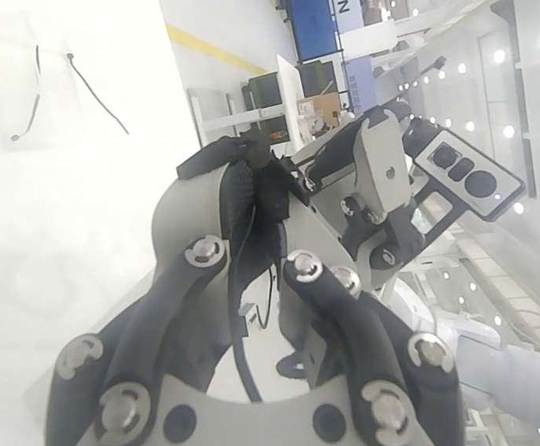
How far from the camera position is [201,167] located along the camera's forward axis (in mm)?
129

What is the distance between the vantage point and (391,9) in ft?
18.28

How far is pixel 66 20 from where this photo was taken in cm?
31.9

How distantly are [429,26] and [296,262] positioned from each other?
704.0 cm

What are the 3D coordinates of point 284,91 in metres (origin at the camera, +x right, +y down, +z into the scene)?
(0.075, -0.712, 1.776)

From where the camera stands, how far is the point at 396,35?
5.60 m

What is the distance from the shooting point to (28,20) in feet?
0.91

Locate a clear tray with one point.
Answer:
(17, 87)

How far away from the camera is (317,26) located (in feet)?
17.96

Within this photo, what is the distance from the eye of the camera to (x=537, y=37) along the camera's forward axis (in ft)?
14.79

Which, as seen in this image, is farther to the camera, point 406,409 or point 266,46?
point 266,46

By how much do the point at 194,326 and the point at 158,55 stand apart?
49.6cm

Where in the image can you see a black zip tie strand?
[270, 295]

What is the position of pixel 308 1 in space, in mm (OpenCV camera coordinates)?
(636, -3692, 5323)

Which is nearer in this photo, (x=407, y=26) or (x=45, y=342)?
(x=45, y=342)

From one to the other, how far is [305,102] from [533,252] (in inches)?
203.54

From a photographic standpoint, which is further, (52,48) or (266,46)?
(266,46)

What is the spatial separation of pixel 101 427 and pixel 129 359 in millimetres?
11

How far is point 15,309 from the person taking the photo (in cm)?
25.6
